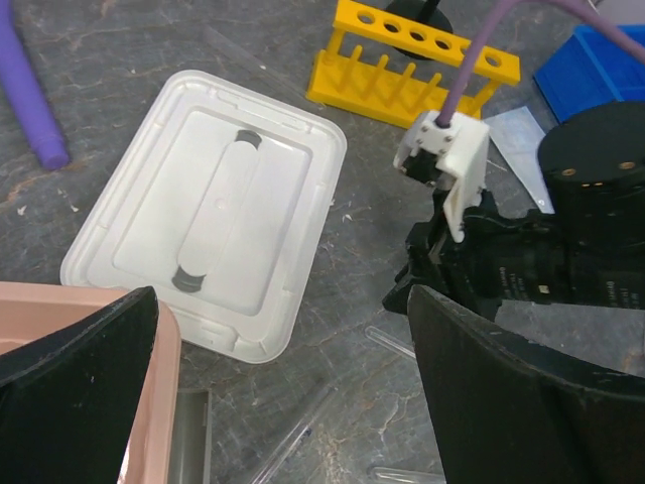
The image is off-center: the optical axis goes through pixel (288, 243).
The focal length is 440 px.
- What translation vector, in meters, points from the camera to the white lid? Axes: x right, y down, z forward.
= (-0.080, -0.036, 0.456)
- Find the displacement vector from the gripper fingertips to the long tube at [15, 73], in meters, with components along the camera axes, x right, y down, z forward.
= (-0.275, -0.192, 0.289)
